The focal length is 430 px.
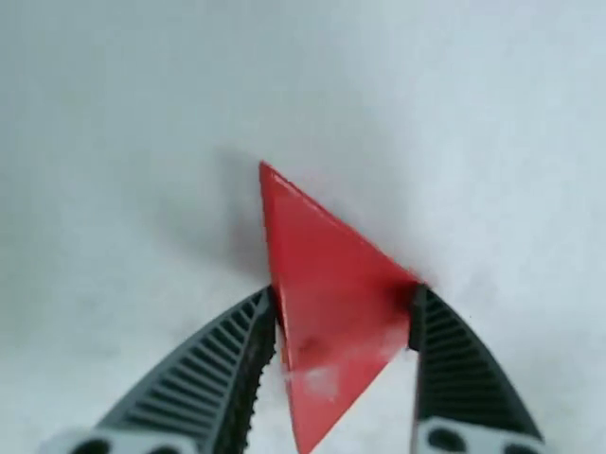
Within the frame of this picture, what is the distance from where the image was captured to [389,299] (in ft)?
0.388

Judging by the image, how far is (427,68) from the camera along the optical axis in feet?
0.313

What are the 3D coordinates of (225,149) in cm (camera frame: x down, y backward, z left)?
(-1.9, -10.4, 1.9)

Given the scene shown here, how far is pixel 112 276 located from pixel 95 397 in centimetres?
4.6

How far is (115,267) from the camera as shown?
0.119 meters

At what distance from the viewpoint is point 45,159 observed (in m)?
0.103

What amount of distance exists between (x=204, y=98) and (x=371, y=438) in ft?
0.394

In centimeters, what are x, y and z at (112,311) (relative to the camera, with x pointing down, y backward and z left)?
(2.4, -12.5, 5.6)

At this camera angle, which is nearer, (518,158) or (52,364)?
(518,158)

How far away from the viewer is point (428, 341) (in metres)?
0.101

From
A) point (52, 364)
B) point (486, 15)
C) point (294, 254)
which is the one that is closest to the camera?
point (486, 15)

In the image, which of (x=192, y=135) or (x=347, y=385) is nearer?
(x=192, y=135)

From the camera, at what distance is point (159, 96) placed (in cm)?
9.9

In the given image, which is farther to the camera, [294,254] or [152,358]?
[152,358]

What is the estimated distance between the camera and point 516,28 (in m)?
0.092

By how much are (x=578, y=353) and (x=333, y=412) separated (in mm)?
76

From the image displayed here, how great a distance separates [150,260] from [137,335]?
27 mm

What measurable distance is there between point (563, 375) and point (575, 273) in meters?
0.036

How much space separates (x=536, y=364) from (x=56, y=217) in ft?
0.468

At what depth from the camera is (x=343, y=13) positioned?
0.090 m

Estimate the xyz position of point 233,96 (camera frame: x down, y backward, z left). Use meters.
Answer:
(-0.031, -0.099, 0.016)

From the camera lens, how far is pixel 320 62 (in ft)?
0.313

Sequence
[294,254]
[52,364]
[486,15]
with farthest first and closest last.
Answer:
[52,364]
[294,254]
[486,15]
